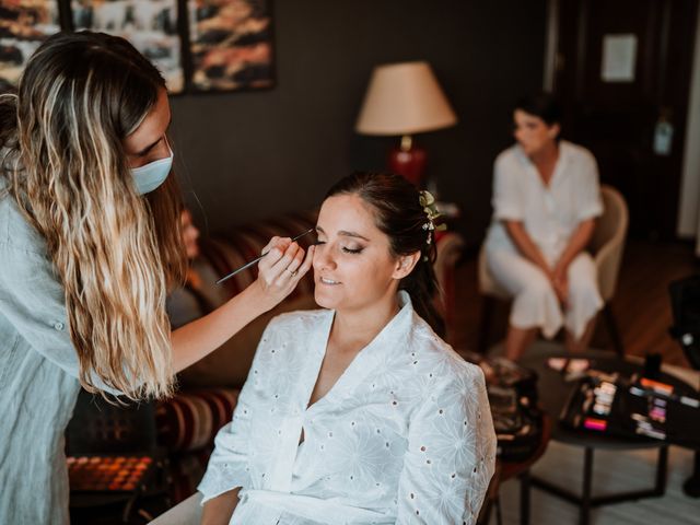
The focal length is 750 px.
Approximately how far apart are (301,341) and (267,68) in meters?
1.92

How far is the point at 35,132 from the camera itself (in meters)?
1.11

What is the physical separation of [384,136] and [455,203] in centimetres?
87

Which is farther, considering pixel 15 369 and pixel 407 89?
pixel 407 89

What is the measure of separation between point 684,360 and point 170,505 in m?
2.54

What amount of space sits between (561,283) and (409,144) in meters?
1.04

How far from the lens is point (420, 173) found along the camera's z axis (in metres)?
3.68

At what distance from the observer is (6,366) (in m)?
1.27

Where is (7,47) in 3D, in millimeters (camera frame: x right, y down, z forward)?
(-1063, -666, 2311)

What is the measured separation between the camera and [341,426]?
55.4 inches

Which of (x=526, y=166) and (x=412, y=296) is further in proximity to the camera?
(x=526, y=166)

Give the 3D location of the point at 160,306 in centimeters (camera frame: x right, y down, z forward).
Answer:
(-32, 7, 126)

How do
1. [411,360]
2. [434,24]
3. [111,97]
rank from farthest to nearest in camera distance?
[434,24]
[411,360]
[111,97]

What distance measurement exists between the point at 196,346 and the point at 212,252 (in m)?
1.26

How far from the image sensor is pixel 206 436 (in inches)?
80.3

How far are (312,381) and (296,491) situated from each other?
22 centimetres

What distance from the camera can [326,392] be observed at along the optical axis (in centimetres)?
151

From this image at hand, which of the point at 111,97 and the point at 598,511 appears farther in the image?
the point at 598,511

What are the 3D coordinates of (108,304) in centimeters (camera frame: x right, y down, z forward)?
(-39, 7, 119)

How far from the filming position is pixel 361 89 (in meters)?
3.78

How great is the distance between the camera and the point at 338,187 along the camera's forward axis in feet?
4.99

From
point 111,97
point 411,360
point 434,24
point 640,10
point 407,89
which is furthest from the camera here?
point 640,10

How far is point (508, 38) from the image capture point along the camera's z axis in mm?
4855
